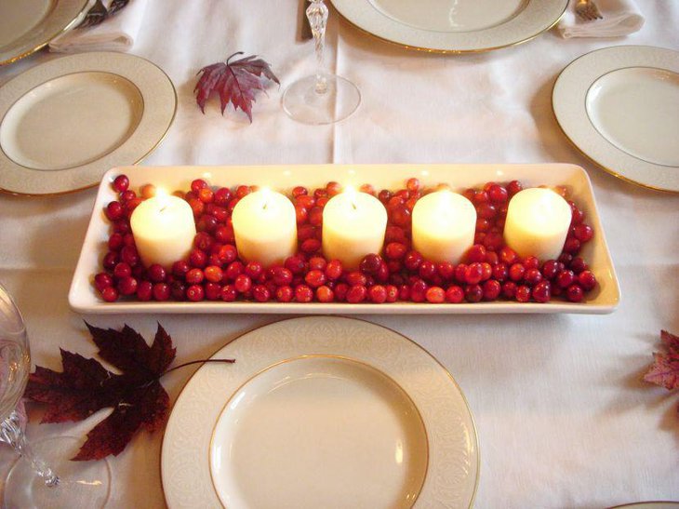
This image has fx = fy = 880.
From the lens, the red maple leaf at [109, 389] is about 24.9 in away.
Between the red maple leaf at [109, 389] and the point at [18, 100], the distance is 13.1 in.
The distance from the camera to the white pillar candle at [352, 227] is 26.3 in.
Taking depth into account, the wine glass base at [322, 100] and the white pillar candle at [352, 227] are 8.3 in apart.
